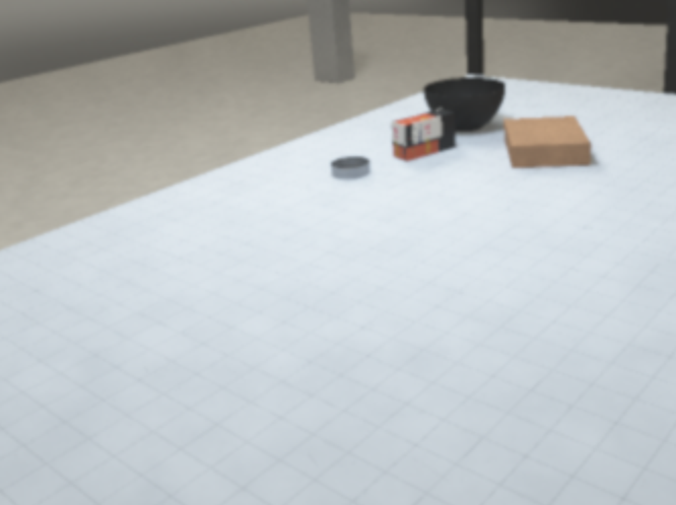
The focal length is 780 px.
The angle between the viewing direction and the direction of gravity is 65°.
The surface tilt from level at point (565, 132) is 0°.
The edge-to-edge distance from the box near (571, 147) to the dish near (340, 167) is 186 mm.
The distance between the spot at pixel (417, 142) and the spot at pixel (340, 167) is 113 mm.
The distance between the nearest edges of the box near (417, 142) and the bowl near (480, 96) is 26 mm.
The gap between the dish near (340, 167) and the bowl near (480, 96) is 169 mm.
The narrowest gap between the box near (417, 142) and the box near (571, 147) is 71 mm.
